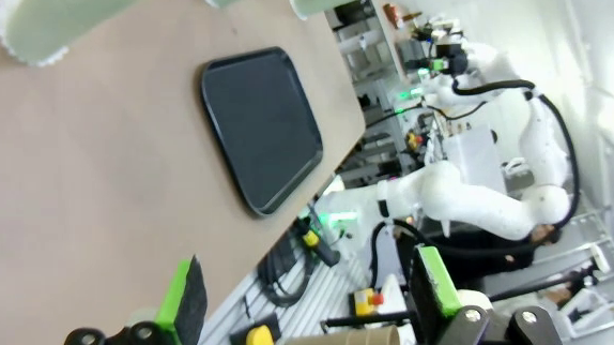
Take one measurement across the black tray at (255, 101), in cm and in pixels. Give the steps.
True size ≈ 26.1 cm
Edge pixels: (237, 55), (290, 192)
Size in the image = √((290 − 237)² + (192 − 55)²) = 147 px
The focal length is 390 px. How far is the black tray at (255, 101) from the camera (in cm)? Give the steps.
Distance from the camera = focal length × true size ÷ size in the image = 390 × 26.1 ÷ 147 = 69.2 cm
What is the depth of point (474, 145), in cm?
242.6
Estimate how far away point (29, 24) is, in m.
0.290
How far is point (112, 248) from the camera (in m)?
0.369
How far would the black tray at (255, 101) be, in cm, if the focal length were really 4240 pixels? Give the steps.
Distance from the camera = focal length × true size ÷ size in the image = 4240 × 26.1 ÷ 147 = 752.8 cm
